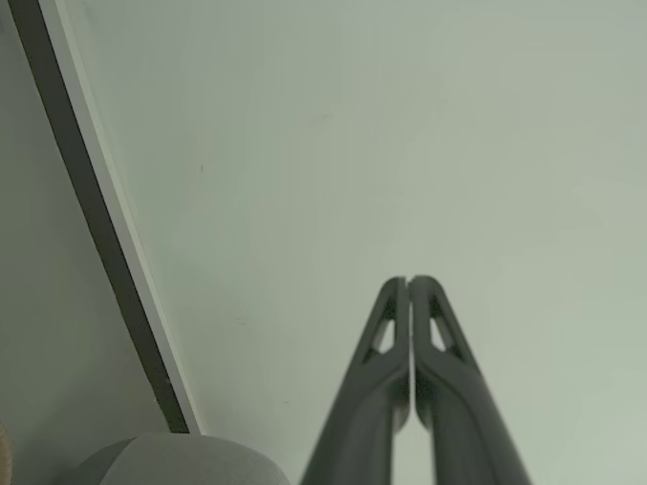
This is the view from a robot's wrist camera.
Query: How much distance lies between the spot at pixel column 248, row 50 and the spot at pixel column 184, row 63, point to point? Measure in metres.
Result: Approximately 0.088 m.
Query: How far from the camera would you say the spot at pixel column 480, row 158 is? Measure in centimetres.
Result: 62.3 cm or so.
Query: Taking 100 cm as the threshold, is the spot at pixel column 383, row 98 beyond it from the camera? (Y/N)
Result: N
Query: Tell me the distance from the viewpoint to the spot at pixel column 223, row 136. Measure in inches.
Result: That's 26.6 in.
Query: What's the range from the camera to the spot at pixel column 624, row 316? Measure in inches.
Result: I'd say 27.7 in.
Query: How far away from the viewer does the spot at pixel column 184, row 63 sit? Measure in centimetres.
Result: The spot at pixel column 184, row 63 sits about 63.5 cm away.
